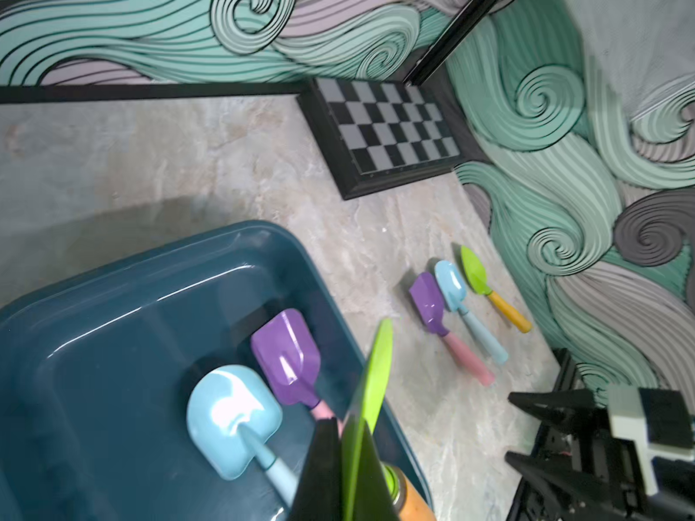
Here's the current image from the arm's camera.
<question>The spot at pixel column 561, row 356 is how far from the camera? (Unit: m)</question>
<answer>0.706 m, roughly.</answer>
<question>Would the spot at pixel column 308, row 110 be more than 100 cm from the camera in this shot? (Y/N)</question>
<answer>N</answer>
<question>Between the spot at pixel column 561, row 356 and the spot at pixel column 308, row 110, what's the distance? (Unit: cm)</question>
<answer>It's about 76.1 cm.</answer>
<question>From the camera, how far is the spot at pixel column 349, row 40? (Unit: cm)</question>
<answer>Roughly 49.0 cm from the viewpoint.</answer>
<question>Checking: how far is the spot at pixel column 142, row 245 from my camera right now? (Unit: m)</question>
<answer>Looks like 0.281 m.</answer>
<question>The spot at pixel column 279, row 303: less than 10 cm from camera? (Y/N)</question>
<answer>N</answer>
